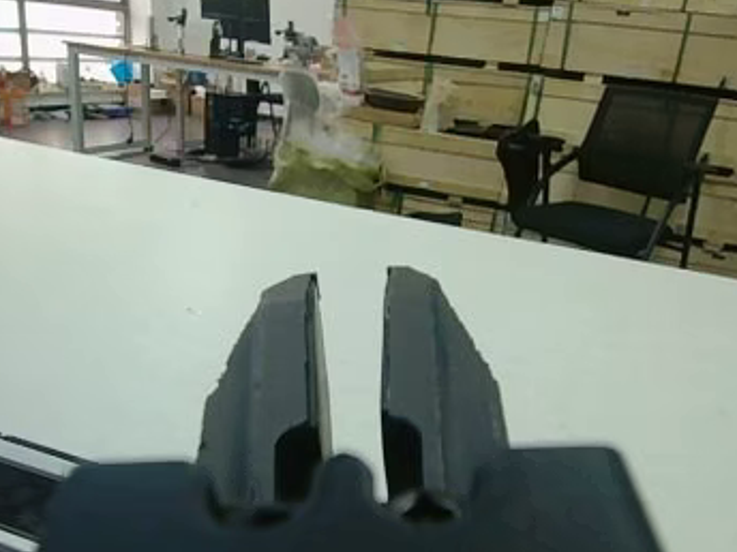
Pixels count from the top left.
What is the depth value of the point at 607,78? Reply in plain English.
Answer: I'd say 2.5 m.
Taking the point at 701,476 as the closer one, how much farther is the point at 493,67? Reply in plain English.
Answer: Close to 2.4 m.
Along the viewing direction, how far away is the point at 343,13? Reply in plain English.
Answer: Around 3.0 m.
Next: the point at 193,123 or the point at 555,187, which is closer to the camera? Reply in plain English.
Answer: Should be the point at 555,187.
